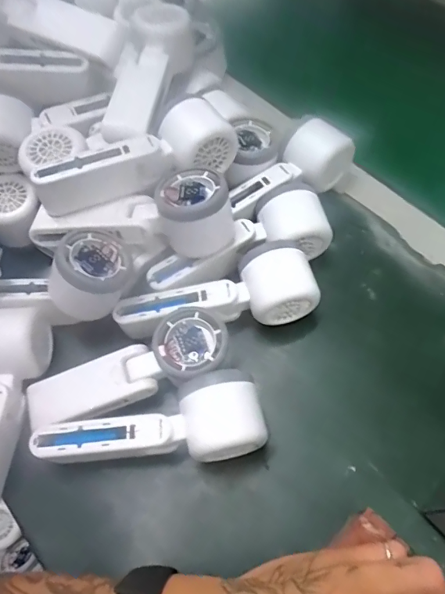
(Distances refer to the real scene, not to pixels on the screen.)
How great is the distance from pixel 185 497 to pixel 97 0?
504 mm

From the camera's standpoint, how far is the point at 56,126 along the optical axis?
40.0cm

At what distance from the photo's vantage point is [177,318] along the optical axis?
0.361 meters

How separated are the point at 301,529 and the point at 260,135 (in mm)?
337

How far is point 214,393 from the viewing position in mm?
329

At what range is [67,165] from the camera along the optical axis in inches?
14.31

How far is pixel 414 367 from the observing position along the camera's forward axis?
15.09 inches

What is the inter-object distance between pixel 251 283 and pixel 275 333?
52 millimetres

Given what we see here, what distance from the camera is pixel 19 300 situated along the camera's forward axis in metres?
0.384

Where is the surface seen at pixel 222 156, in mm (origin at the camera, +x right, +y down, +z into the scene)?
(0, -122, 399)

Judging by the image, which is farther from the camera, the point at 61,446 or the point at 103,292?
the point at 103,292

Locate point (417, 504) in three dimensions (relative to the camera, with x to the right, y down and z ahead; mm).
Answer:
(141, 150, 333)

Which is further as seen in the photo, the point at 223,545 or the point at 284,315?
the point at 284,315

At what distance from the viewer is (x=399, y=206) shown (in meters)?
0.451

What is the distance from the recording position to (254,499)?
34.6 centimetres

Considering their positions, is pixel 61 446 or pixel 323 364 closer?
pixel 61 446

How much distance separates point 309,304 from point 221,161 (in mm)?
145

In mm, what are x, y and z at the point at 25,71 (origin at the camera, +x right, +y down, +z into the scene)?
(-165, -188, 384)

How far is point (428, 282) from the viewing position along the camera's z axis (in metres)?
0.411

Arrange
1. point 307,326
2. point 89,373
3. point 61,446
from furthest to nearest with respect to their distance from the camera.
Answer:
point 307,326, point 89,373, point 61,446

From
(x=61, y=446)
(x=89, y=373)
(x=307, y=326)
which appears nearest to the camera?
(x=61, y=446)

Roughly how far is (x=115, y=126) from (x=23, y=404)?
9.61 inches

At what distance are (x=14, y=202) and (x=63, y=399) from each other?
0.188m
